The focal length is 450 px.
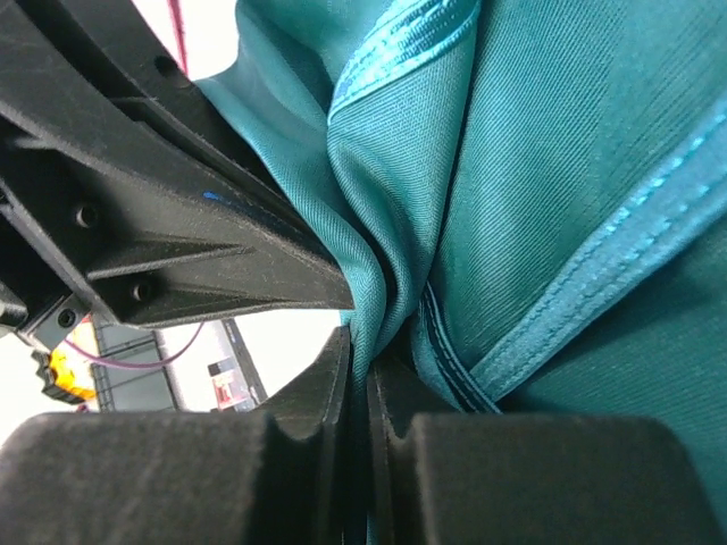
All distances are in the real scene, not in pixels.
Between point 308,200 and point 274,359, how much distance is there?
0.27 metres

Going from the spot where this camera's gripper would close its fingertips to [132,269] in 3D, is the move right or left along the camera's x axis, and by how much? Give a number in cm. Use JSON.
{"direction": "left", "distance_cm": 6.3}

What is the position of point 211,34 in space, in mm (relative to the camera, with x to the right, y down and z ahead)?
(-79, -126, 228)

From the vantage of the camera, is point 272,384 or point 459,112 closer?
point 459,112

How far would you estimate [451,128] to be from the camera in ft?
0.28

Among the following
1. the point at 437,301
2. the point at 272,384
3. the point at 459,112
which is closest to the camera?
the point at 459,112

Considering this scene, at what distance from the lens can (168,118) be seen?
0.357ft

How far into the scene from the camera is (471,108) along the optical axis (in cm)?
8.4

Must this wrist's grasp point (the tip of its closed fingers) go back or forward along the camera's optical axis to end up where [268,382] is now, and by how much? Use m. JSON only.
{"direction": "forward", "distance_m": 0.255}

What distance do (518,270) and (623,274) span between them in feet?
0.07

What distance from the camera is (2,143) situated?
100 mm

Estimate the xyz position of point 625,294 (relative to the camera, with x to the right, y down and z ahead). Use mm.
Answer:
(39, 3, 66)

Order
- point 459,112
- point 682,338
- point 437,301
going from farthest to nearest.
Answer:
1. point 437,301
2. point 459,112
3. point 682,338

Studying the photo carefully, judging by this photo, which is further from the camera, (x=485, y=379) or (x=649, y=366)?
(x=485, y=379)

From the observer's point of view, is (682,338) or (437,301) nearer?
(682,338)

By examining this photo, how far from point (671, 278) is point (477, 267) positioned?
1.46 inches

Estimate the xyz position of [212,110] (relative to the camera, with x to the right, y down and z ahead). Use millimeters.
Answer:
(-40, -44, 117)

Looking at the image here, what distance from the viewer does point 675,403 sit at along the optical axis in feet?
0.22

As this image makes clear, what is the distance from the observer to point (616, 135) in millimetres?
62

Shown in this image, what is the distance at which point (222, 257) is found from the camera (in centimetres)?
12.4

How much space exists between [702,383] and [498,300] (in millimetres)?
36

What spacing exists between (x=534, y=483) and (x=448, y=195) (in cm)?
7.4

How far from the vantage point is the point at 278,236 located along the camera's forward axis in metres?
0.11

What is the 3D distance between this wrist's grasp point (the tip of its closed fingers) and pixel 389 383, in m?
0.06

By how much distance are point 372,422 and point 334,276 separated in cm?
4.3

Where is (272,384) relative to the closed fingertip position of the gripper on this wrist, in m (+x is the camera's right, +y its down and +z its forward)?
(-0.080, 0.076, 0.246)

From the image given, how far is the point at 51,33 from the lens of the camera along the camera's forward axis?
0.318ft
